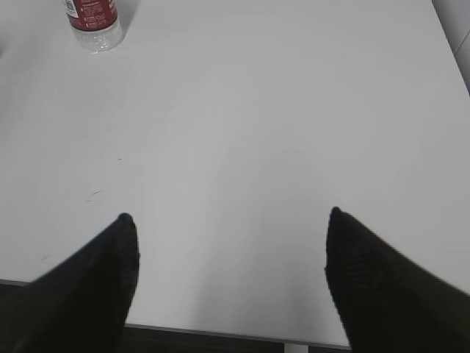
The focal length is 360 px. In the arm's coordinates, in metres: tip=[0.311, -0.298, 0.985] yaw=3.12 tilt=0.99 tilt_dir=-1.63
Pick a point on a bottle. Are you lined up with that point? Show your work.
Bottle: at (93, 18)
Where the gripper would land if lowered vertically: (212, 334)
Error right in the picture ≈ -0.160 m
Error up in the picture ≈ 0.369 m
Picture right, in the arm's axes = (cos(yaw), sin(yaw)) = (cos(3.12), sin(3.12)) = (-1.000, 0.022)
Picture up, in the arm's axes = (-sin(yaw), cos(yaw)) = (-0.022, -1.000)
Move = error right × picture right + error up × picture up = -0.160 × (-1.000, 0.022) + 0.369 × (-0.022, -1.000) = (0.152, -0.373) m
New position = tip + move = (0.311, -0.298) + (0.152, -0.373) = (0.463, -0.671) m
Distance to move = √(0.152² + (-0.373)²) = 0.403 m
Lined up (within 0.02 m)? 0.403 ≥ 0.02, so no
